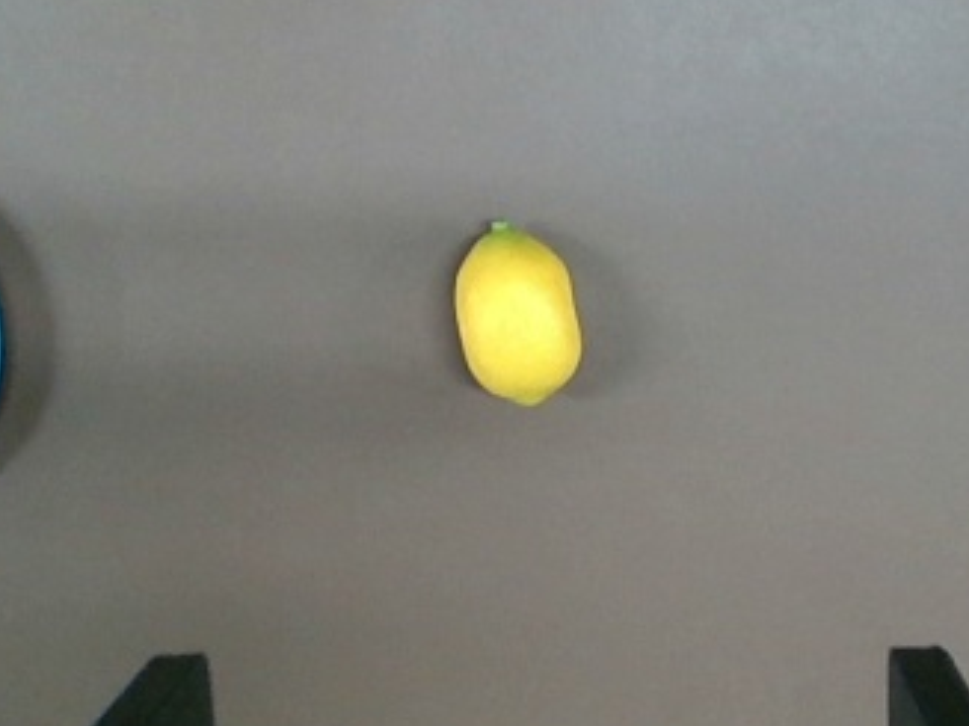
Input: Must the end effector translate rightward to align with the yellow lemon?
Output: No.
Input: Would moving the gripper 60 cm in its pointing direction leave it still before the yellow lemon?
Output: No.
